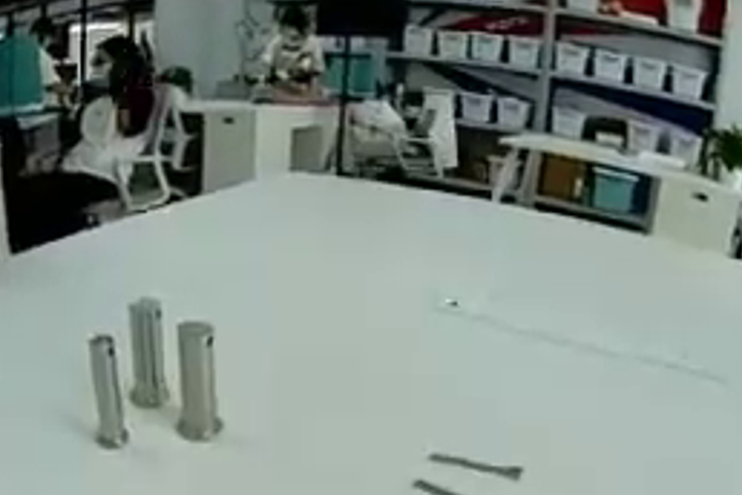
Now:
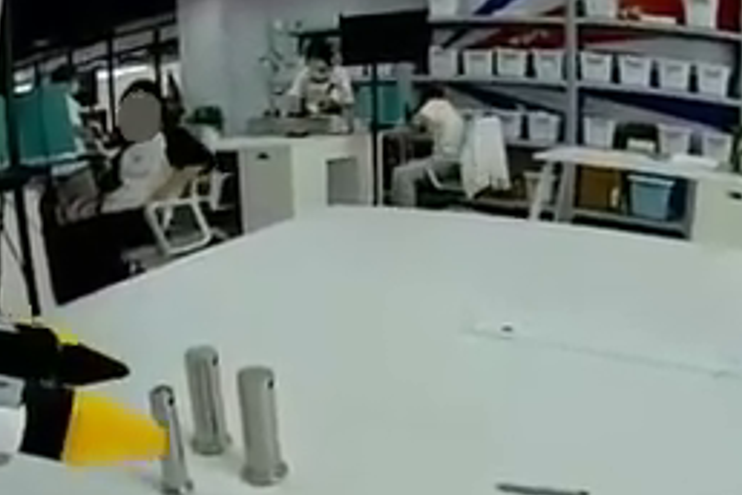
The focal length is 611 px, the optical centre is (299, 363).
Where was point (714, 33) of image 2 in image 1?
[694, 36]
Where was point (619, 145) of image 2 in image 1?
[587, 137]
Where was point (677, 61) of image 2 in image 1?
[654, 61]
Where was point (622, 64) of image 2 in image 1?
[598, 58]
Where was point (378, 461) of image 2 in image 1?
[316, 426]
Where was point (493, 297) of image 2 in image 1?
[444, 274]
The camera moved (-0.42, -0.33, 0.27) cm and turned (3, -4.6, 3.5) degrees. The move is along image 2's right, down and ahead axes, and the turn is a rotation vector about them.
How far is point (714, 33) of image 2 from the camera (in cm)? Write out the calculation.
Match in image 1: (694, 36)
Lens distortion: too large to triangulate
Depth by eye ≈ 350.4 cm
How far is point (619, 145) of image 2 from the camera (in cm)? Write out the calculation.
Match in image 1: (587, 137)
Lens distortion: too large to triangulate
Depth by eye ≈ 428.1 cm
